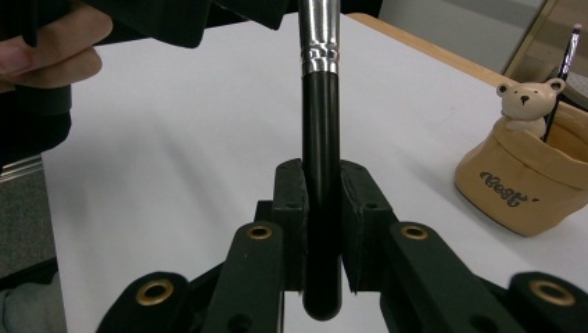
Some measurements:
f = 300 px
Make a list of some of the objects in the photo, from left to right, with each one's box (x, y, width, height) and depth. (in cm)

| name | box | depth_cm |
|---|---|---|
| brown bear pot | [455, 80, 133, 156] | 20.6 |
| black pen | [542, 24, 39, 119] | 22.0 |

